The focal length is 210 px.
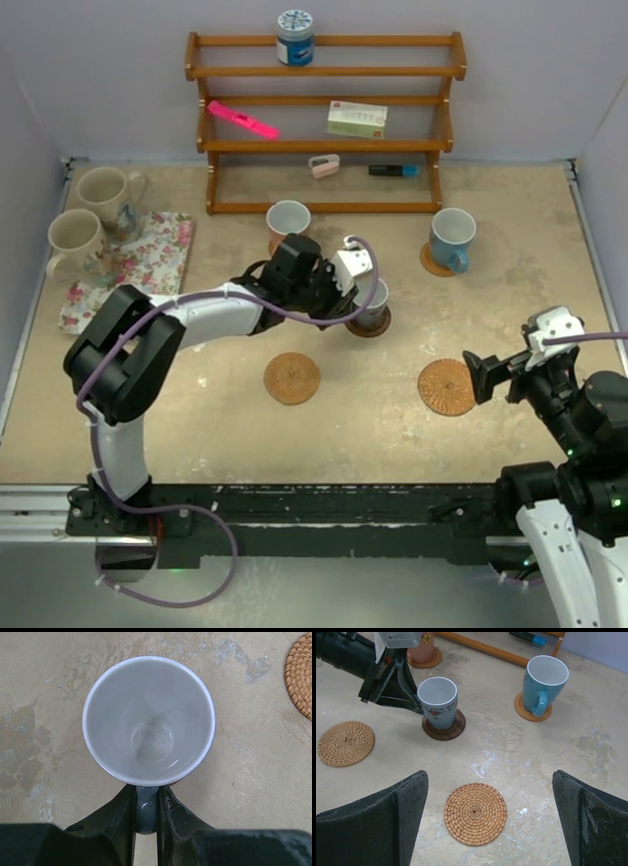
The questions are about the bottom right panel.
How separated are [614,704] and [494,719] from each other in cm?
31.4

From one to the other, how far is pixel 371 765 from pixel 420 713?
0.131 m

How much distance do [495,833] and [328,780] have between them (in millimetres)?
305

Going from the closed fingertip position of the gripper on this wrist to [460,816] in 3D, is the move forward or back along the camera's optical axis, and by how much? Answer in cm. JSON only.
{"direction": "forward", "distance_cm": 21.0}

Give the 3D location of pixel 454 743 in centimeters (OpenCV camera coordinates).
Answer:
(-3.4, -1.0, 43.4)

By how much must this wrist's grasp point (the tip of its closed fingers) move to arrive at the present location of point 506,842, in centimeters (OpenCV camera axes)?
(4.4, 13.8, 19.4)

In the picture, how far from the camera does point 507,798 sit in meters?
0.381

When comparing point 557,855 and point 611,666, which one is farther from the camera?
point 611,666

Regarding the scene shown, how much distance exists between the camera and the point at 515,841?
0.344 m

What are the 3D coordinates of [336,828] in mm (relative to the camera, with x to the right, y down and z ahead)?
(-40, 23, 65)

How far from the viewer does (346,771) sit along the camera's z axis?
0.400 metres

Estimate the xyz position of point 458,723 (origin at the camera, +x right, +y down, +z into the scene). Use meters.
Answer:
(-0.028, -0.052, 0.450)

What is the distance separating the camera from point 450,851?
0.337 meters

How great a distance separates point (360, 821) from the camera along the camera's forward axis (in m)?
0.076

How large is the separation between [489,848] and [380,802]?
0.292m

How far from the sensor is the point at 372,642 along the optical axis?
0.318 m

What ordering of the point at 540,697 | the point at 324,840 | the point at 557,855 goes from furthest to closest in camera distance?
1. the point at 540,697
2. the point at 557,855
3. the point at 324,840

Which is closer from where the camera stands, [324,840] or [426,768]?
[324,840]

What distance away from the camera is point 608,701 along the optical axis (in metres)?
0.506

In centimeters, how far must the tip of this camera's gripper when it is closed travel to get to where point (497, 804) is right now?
23.7

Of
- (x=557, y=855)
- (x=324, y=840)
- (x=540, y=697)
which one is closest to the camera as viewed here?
(x=324, y=840)

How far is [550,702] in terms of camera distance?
1.360ft

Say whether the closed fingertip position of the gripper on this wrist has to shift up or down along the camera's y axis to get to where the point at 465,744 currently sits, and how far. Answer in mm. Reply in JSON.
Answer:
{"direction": "up", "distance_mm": 26}

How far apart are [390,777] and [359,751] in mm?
81

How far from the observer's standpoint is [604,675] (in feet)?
1.817

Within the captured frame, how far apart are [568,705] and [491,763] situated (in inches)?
9.83
